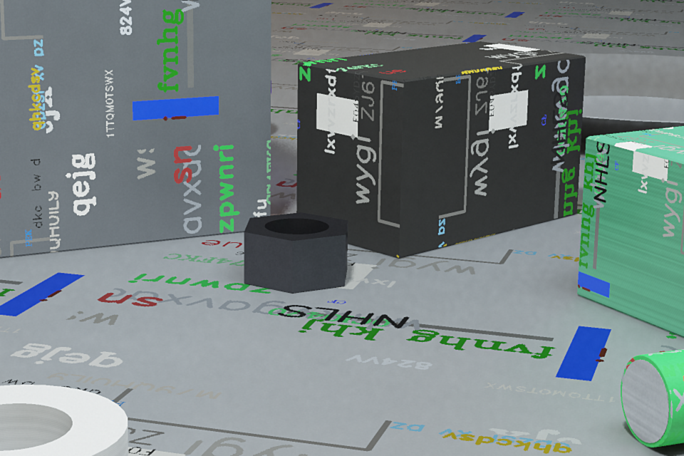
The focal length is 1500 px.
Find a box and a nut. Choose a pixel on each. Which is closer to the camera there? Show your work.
Box: pixel (439, 142), depth ≈ 61.2 cm
Nut: pixel (296, 252), depth ≈ 55.6 cm
Depths: 55.6 < 61.2
Closer: nut
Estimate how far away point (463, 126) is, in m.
0.620
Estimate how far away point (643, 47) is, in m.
1.265
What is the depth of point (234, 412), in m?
0.442
